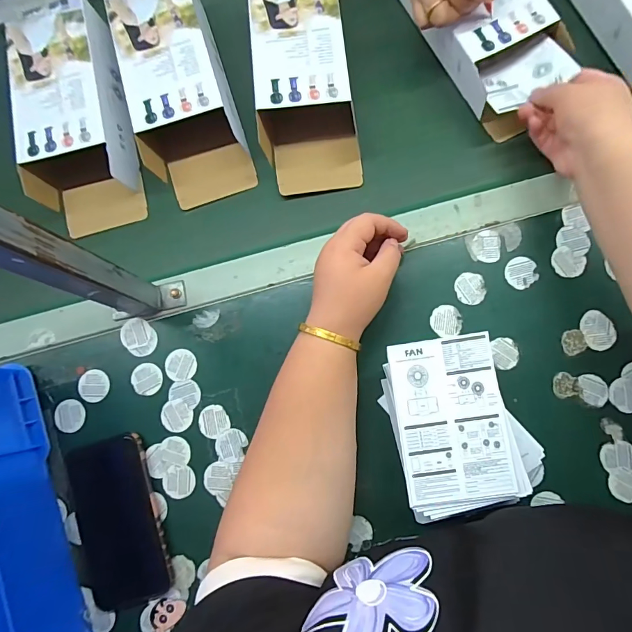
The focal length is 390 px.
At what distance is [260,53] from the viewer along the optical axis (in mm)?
419

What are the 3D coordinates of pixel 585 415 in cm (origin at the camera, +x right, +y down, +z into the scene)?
(26.4, 9.8, 35.7)

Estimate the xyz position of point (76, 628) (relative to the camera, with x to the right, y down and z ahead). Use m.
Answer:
(-0.220, 0.291, 0.359)

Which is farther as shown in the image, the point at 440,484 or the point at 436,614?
the point at 440,484

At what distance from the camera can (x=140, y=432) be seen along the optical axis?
1.331ft

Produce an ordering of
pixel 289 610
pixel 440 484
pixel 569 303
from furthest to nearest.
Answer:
pixel 569 303
pixel 440 484
pixel 289 610

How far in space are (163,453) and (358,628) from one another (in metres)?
0.262

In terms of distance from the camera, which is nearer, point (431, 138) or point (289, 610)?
point (289, 610)

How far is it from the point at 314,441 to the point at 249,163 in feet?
1.031

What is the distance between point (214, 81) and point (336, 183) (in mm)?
160

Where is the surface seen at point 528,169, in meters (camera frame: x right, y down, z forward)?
(0.229, -0.155, 0.410)

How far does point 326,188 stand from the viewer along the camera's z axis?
0.444m

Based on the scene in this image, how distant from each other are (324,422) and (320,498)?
0.203 feet

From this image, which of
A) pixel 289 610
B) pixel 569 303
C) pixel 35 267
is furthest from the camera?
pixel 569 303

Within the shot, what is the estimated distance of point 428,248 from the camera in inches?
15.99

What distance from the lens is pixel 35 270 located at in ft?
0.966

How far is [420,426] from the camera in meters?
0.335

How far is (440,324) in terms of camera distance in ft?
1.283

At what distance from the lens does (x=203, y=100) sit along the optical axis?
1.379ft

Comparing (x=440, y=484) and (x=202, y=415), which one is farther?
(x=202, y=415)

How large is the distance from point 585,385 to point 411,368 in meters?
0.180

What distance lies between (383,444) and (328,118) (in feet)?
1.114

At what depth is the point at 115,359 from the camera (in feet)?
1.406
